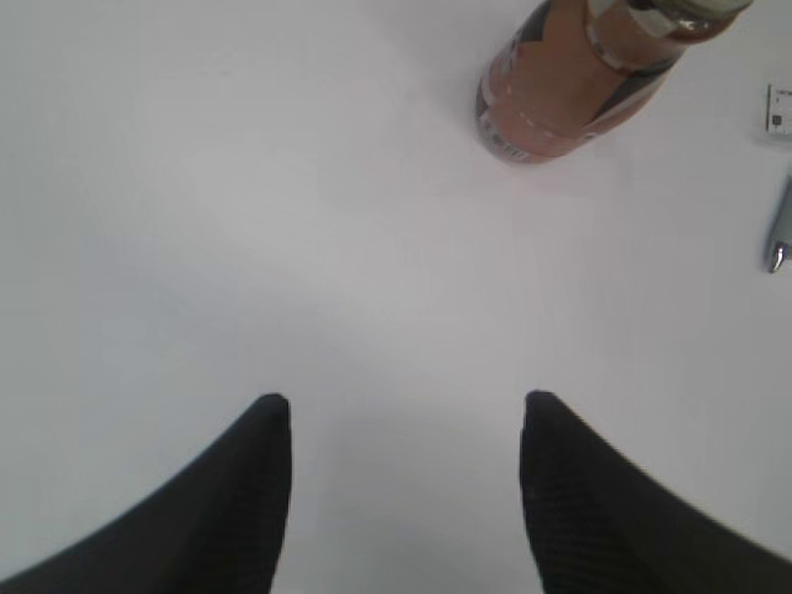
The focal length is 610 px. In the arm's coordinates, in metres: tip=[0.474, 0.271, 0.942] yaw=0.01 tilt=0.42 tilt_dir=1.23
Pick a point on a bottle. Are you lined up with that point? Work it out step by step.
Bottle: at (584, 62)
Spot straight below the gripper: (347, 350)
Error right in the picture ≈ 0.072 m
Error up in the picture ≈ 0.106 m
Picture right, in the arm's axes = (cos(yaw), sin(yaw)) = (cos(0.01), sin(0.01)) = (1.000, 0.010)
Picture up, in the arm's axes = (-sin(yaw), cos(yaw)) = (-0.010, 1.000)
Move = error right * picture right + error up * picture up = 0.072 * (1.000, 0.010) + 0.106 * (-0.010, 1.000) = (0.071, 0.107) m
New position = tip + move = (0.474, 0.271) + (0.071, 0.107) = (0.545, 0.378) m
Length of the move = sqrt(0.071^2 + 0.107^2) = 0.128 m
Lined up (within 0.02 m)? 0.128 >= 0.02, so no
